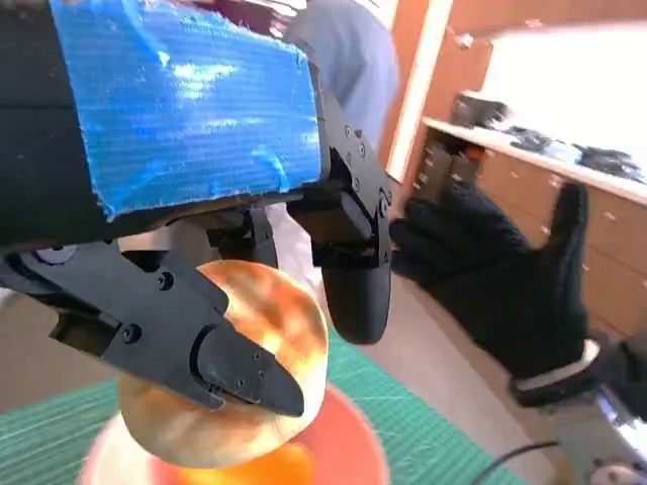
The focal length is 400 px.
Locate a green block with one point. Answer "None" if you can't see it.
None
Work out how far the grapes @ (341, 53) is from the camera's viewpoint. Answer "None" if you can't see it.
None
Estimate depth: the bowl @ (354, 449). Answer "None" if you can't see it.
0.32 m
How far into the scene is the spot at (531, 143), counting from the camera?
2.52 m
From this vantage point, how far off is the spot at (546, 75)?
2.52 m
